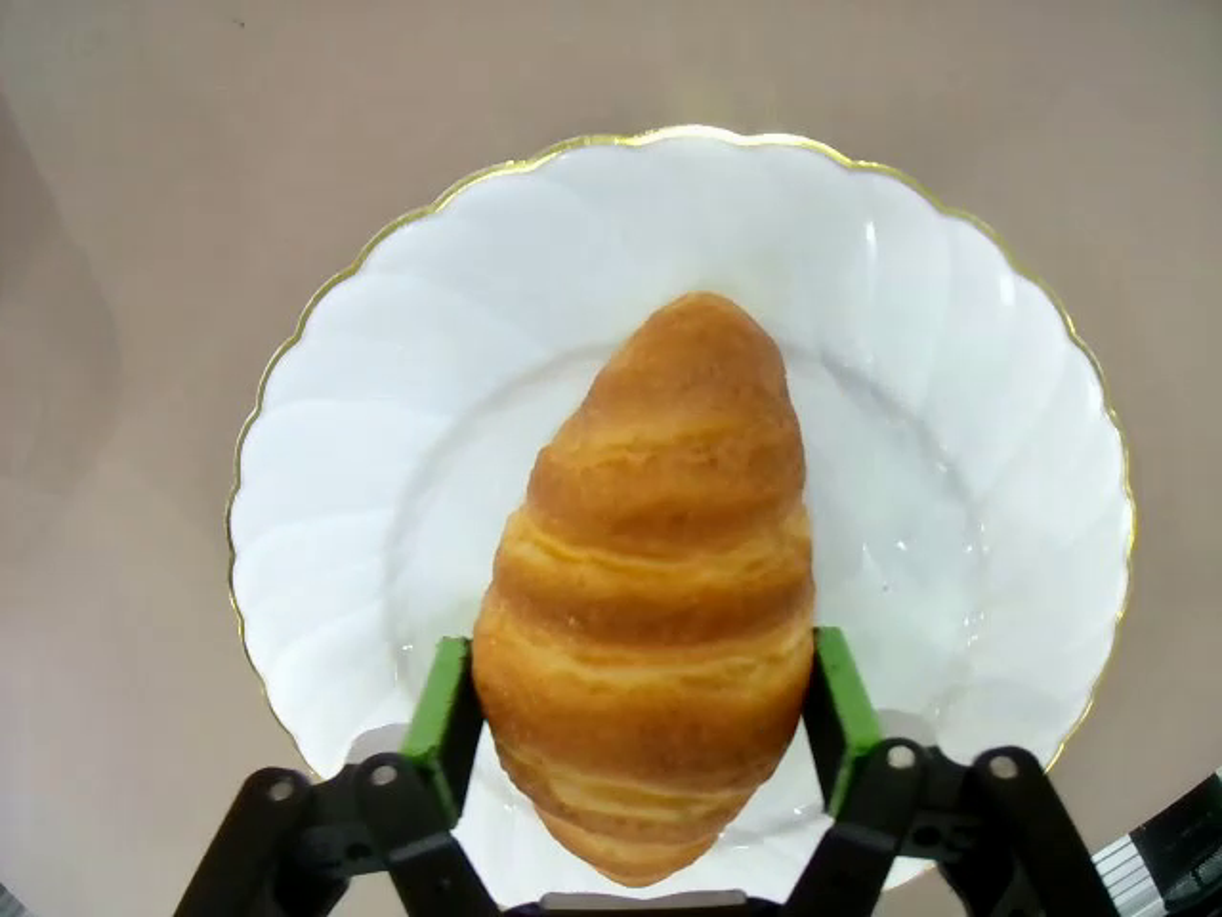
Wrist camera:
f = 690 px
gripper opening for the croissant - 5.8 cm
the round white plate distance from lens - 13.2 cm
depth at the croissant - 11.2 cm
